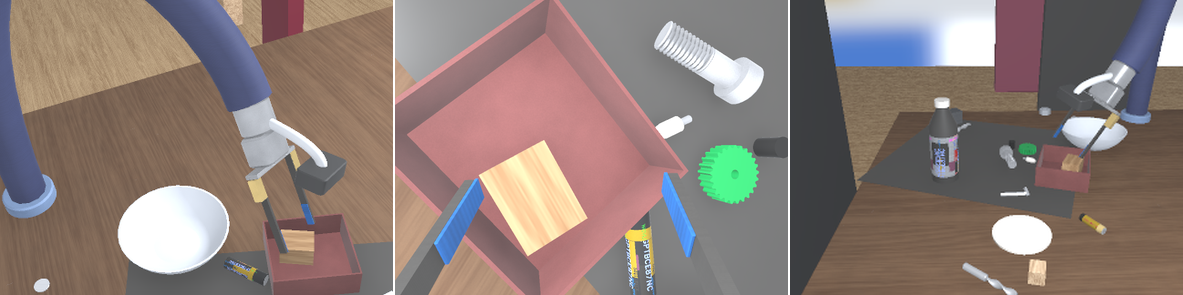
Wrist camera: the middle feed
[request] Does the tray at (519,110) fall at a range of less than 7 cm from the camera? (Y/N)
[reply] N
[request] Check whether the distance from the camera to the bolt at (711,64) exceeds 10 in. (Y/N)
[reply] N
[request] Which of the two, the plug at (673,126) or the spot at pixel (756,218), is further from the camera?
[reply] The spot at pixel (756,218), I'd say.
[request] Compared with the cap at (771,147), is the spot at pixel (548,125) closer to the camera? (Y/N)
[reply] Y
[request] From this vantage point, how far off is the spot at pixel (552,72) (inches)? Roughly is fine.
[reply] Maybe 6 in.
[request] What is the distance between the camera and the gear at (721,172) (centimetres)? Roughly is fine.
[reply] Somewhere near 18 cm.
